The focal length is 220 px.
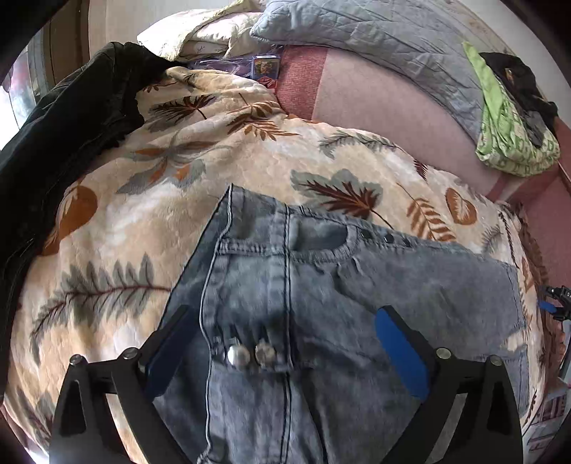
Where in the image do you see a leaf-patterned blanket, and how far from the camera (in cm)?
[143,200], 19.8 cm

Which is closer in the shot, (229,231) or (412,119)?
(229,231)

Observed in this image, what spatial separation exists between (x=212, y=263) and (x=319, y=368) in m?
0.119

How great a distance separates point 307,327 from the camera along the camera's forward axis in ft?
0.505

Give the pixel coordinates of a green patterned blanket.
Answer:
(510, 143)

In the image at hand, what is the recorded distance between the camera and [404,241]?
230mm

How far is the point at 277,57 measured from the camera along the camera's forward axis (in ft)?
1.165

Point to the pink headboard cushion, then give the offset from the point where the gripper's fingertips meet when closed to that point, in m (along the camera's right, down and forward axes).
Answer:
[385,107], offset (0.233, -0.351, 0.261)

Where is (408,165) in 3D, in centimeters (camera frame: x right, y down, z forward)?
(23.2, -14.9, 34.4)

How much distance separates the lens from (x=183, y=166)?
22.6 cm

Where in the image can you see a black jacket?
[71, 107]

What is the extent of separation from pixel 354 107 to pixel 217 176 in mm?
373

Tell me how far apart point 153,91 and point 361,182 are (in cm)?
46.9

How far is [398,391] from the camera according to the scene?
12.8cm

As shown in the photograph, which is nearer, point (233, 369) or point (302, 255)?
point (233, 369)

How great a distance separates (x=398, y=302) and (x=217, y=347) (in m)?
0.160

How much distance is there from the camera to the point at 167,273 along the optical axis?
173 mm

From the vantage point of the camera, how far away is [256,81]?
0.369 meters

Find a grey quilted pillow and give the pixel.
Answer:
(375, 39)

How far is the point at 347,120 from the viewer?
430mm

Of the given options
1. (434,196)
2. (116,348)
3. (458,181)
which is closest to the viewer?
(116,348)

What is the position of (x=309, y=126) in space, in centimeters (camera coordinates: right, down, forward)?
(4.6, -21.5, 35.5)
